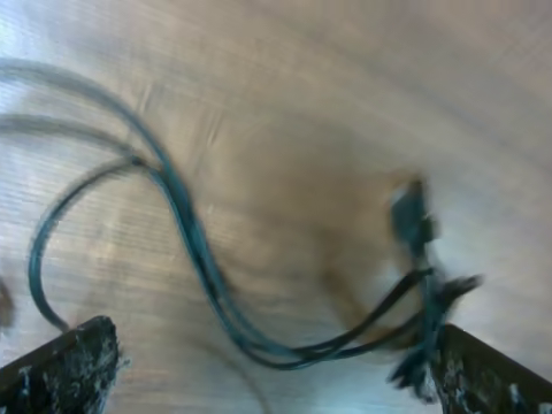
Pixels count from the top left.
The distance between the lens and pixel (x=93, y=292) is 19 cm.
The camera sees pixel (x=229, y=166) at a depth of 20 cm.
From the lens, pixel (x=153, y=352) is about 20 cm away.
In this image, the depth of pixel (x=148, y=77) is roughly 18 cm.
